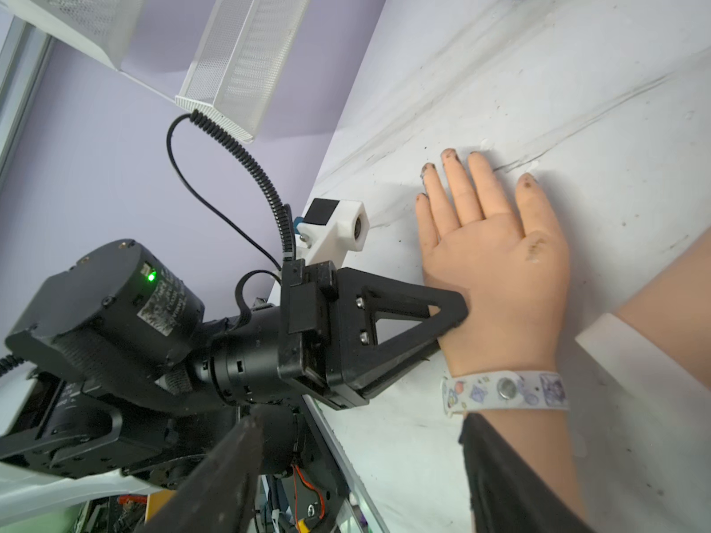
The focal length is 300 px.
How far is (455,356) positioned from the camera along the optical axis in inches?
6.57

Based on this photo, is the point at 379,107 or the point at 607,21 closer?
the point at 607,21

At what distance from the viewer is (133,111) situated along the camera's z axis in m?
0.444

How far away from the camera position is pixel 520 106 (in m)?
0.237

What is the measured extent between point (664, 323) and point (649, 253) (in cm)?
6.0

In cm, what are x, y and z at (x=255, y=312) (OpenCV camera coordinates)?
(-6.7, 2.9, 20.2)

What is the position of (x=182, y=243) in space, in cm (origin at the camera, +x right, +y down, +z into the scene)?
(-30.0, -3.7, 52.2)

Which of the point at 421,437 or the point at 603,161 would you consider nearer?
the point at 603,161

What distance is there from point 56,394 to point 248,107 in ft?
1.115

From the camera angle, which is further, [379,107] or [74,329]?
[379,107]

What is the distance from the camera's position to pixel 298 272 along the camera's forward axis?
17.4 cm

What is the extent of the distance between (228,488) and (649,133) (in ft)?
0.808

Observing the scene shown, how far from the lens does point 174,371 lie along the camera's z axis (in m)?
0.181

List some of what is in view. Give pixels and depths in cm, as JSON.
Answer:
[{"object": "metal snap stud", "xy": [506, 389], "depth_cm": 14.0}]

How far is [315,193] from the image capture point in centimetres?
53.2

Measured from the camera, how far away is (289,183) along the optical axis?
1.914 ft

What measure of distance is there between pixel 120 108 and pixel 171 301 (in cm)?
43.7

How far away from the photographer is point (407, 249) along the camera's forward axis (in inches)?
11.58
